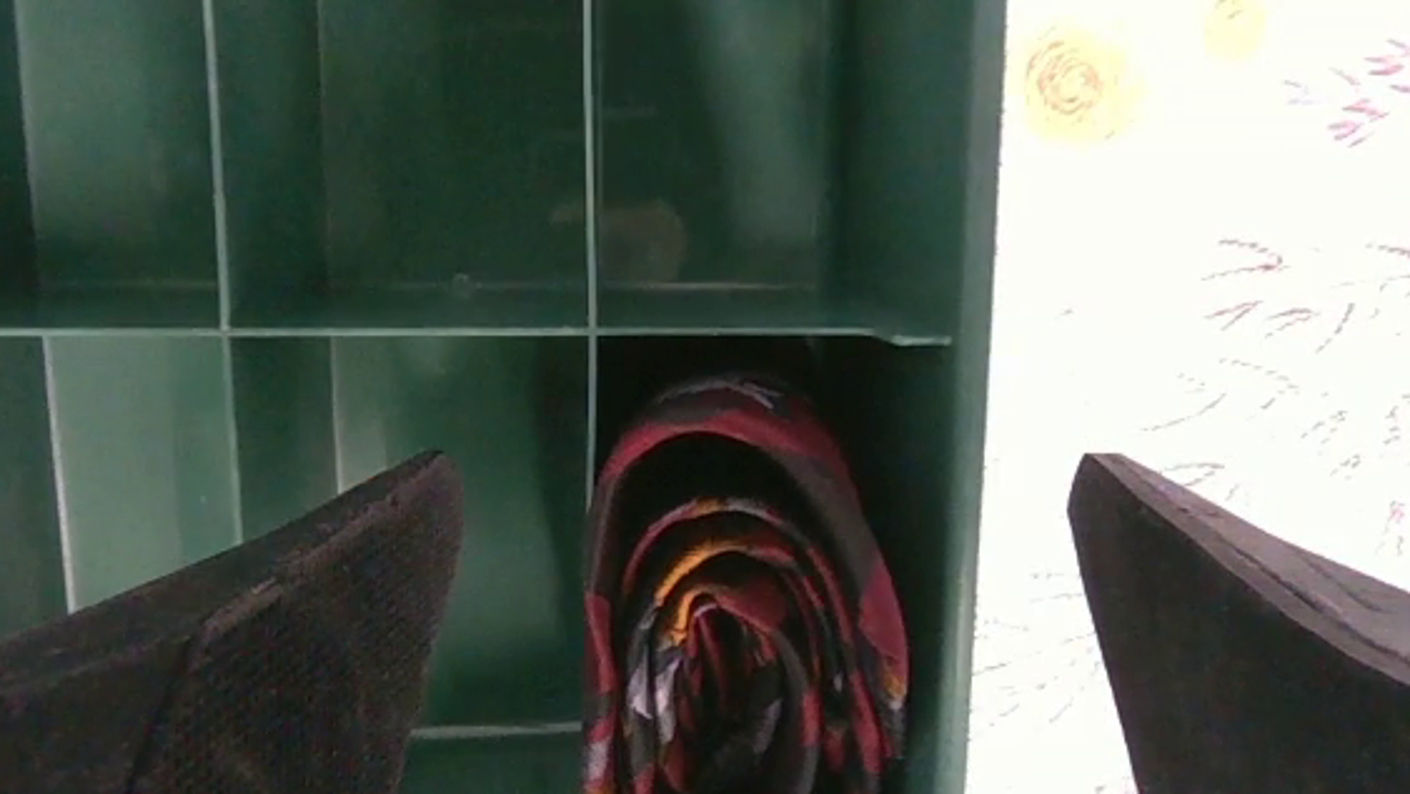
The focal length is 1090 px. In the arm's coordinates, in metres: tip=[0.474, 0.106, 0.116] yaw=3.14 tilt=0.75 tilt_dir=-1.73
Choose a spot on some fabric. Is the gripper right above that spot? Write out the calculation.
Fabric: pixel (745, 622)
Spot straight below the gripper: (740, 428)
Offset right in the picture ≈ 0.002 m
Offset up in the picture ≈ -0.041 m
Picture right, in the arm's axes = (cos(yaw), sin(yaw)) = (cos(3.14), sin(3.14)) = (-1.000, 0.002)
Picture up, in the arm's axes = (-sin(yaw), cos(yaw)) = (-0.002, -1.000)
Move = offset right × picture right + offset up × picture up = 0.002 × (-1.000, 0.002) + (-0.041) × (-0.002, -1.000) = (-0.002, 0.041) m
New position = tip + move = (0.474, 0.106) + (-0.002, 0.041) = (0.472, 0.147) m
Length of the move = √((-0.002)² + 0.041²) = 0.041 m
Lined up (within 0.02 m)? 0.041 ≥ 0.02, so no
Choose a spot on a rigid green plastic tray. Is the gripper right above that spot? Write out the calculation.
Rigid green plastic tray: pixel (346, 91)
Spot straight below the gripper: (740, 428)
Offset right in the picture ≈ -0.078 m
Offset up in the picture ≈ 0.062 m
Picture right, in the arm's axes = (cos(yaw), sin(yaw)) = (cos(3.14), sin(3.14)) = (-1.000, 0.002)
Picture up, in the arm's axes = (-sin(yaw), cos(yaw)) = (-0.002, -1.000)
Move = offset right × picture right + offset up × picture up = -0.078 × (-1.000, 0.002) + 0.062 × (-0.002, -1.000) = (0.078, -0.062) m
New position = tip + move = (0.474, 0.106) + (0.078, -0.062) = (0.552, 0.044) m
Length of the move = √(0.078² + (-0.062)²) = 0.100 m
Lined up (within 0.02 m)? 0.100 ≥ 0.02, so no
